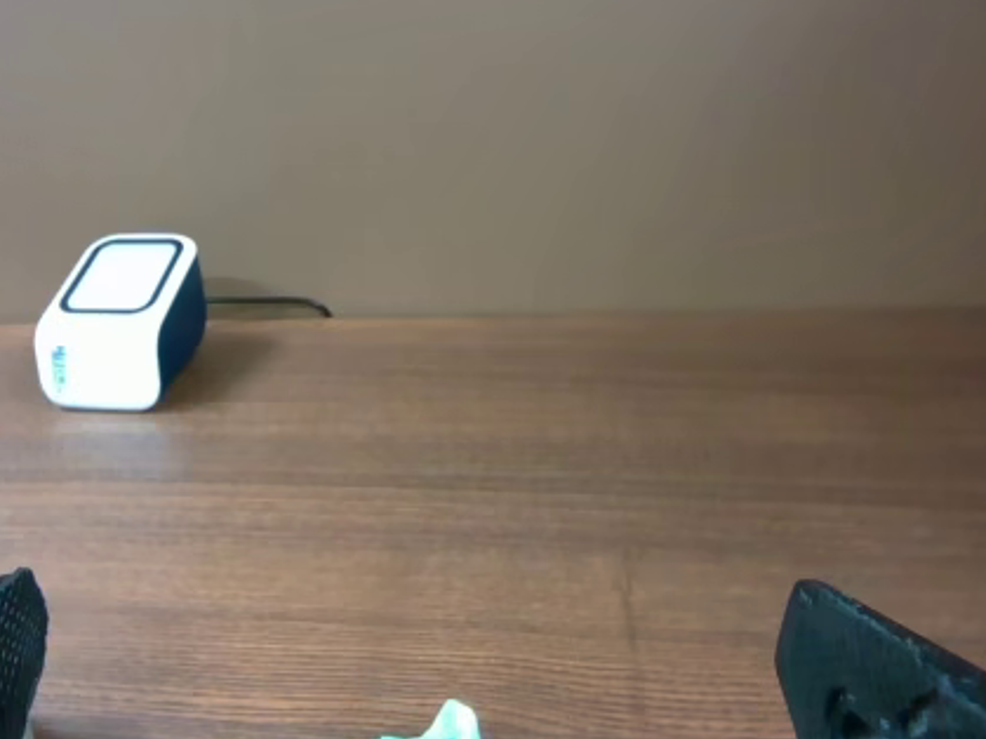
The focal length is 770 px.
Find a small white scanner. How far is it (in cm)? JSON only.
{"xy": [118, 335], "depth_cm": 50.2}
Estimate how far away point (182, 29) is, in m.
0.56
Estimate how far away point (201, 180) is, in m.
0.61
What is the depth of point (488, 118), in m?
0.57
